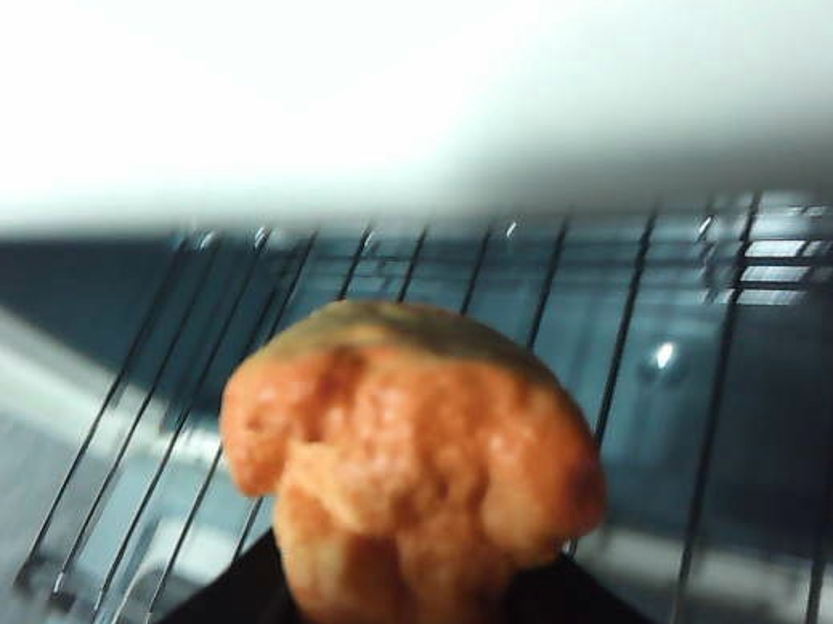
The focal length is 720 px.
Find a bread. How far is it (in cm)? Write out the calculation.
Pixel: (408, 451)
Opposite edges: (283, 569), (586, 425)
Size in the image = sqrt((586 - 283)^2 + (569 - 425)^2) = 335 px
Physical size ≈ 3.9 cm
Depth = focal length * physical size / size in the image = 720 * 3.9 / 335 = 8.4 cm
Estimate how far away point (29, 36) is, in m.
0.108
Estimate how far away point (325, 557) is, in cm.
7.9
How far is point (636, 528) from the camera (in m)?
0.210
